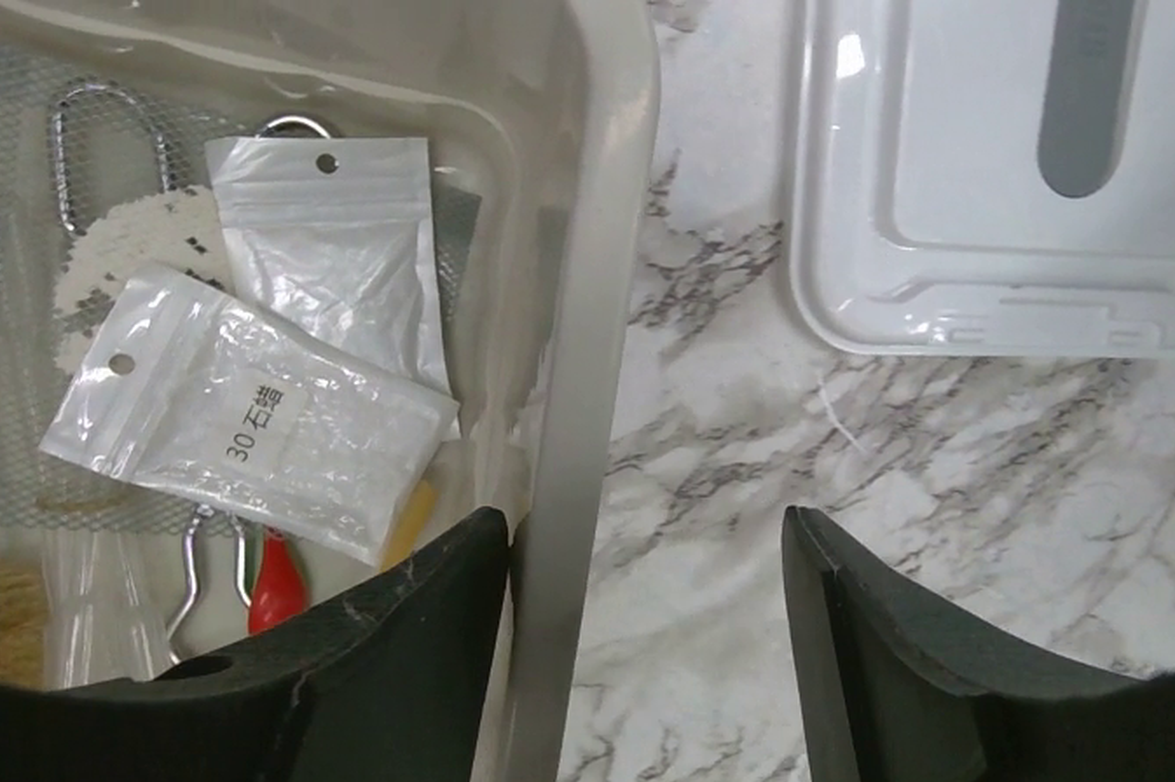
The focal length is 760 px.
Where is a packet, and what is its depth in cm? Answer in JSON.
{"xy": [219, 411], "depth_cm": 23.9}
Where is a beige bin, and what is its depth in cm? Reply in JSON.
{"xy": [460, 61], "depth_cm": 23.0}
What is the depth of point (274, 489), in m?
0.247
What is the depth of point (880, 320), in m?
0.292
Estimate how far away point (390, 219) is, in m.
0.251
